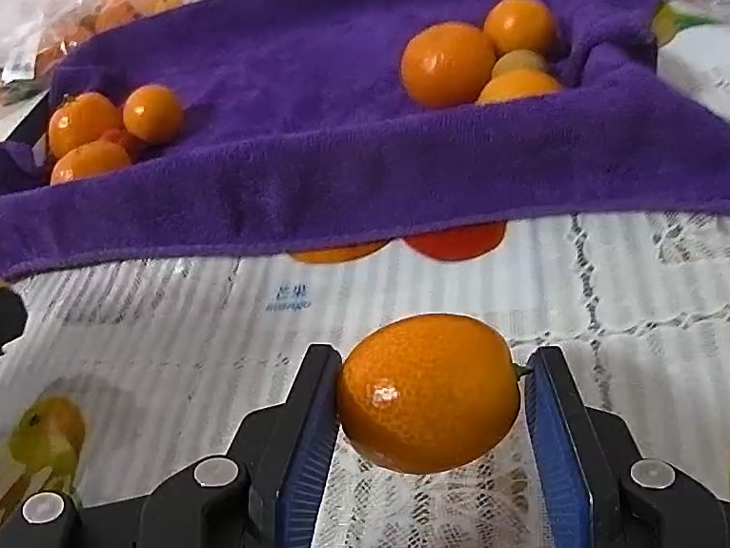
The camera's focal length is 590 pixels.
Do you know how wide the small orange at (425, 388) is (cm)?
Roughly 3.4 cm.
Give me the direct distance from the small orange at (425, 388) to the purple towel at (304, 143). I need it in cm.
My estimate is 11.6 cm.
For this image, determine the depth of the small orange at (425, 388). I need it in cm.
Maybe 9.9 cm.
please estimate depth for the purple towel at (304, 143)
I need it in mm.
Maybe 193 mm.
